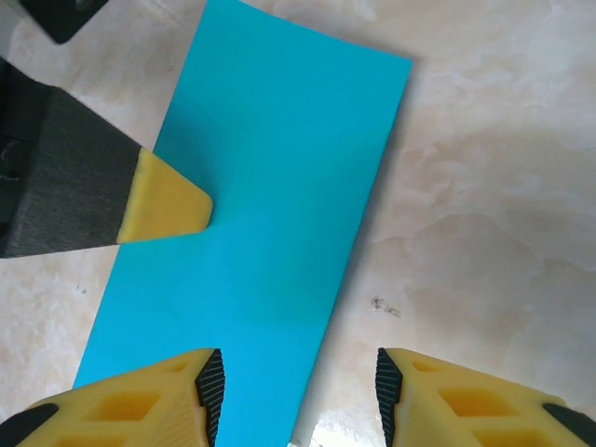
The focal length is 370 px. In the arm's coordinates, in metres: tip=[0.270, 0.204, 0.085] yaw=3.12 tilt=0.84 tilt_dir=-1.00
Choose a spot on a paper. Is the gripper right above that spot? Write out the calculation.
Paper: at (279, 205)
Where the gripper would land: (392, 341)
Offset right in the picture ~ -0.037 m
Offset up in the picture ~ 0.058 m
Picture right, in the arm's axes = (cos(yaw), sin(yaw)) = (cos(3.12), sin(3.12)) = (-1.000, 0.022)
Picture up, in the arm's axes = (-sin(yaw), cos(yaw)) = (-0.022, -1.000)
Move = offset right * picture right + offset up * picture up = -0.037 * (-1.000, 0.022) + 0.058 * (-0.022, -1.000) = (0.036, -0.059) m
New position = tip + move = (0.270, 0.204) + (0.036, -0.059) = (0.306, 0.145) m
Length of the move = sqrt(0.036**2 + (-0.059)**2) = 0.069 m
Lined up (within 0.02 m)? 0.069 >= 0.02, so no
